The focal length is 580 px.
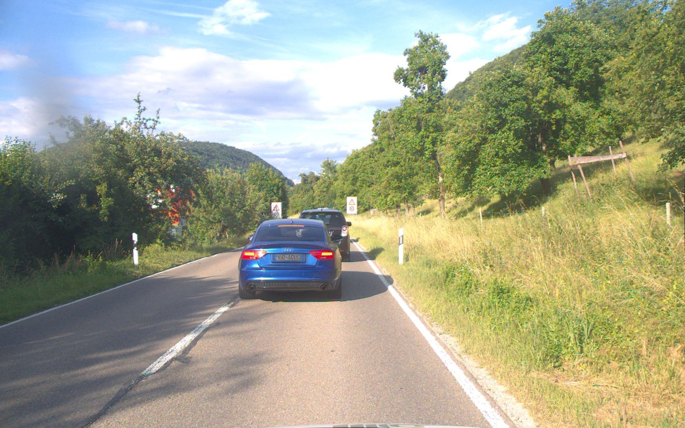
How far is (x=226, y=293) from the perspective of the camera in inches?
435

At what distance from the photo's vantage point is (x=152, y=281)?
13.8 metres

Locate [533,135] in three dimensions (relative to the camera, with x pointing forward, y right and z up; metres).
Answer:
(27.94, 9.01, 3.48)

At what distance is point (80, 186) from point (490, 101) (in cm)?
1567

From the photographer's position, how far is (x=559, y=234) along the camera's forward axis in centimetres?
1203

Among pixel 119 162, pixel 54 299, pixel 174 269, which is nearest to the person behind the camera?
pixel 54 299

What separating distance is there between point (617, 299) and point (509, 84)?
17.9 m

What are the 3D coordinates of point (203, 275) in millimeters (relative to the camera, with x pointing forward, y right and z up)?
(14479, -3641, -1570)

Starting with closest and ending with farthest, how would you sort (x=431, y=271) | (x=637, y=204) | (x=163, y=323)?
(x=163, y=323), (x=431, y=271), (x=637, y=204)

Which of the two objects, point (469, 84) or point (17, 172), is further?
point (469, 84)

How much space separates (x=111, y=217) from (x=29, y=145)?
338 centimetres

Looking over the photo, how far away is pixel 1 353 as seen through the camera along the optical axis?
6538 mm

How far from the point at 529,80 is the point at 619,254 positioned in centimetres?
1578

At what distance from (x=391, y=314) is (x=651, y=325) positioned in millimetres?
3618

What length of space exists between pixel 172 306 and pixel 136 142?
19.1 meters

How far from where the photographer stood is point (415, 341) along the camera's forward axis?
22.6 feet

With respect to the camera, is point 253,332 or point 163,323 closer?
point 253,332

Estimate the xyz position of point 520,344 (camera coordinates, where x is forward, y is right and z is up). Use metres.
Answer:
(6.46, 1.93, -1.43)

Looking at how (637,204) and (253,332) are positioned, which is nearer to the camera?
(253,332)

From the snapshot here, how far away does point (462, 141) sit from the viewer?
25.6m

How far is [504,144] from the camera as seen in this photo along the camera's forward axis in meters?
24.5

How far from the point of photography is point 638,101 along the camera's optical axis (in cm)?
1305

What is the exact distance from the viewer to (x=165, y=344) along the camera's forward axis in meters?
6.71
